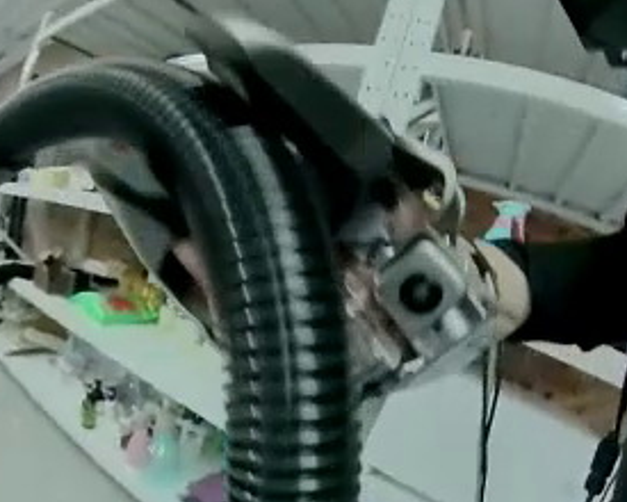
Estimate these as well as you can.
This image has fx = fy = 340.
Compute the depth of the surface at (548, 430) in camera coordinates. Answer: about 50.3 centimetres
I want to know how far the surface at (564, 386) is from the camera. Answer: about 99.7 centimetres
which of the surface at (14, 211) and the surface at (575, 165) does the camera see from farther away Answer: the surface at (14, 211)
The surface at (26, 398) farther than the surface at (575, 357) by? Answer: about 88.0 centimetres
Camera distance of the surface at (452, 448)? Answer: about 56.5 centimetres
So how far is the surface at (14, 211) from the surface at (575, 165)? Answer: about 328.5 centimetres
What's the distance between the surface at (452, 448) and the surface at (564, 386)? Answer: about 74.6 centimetres
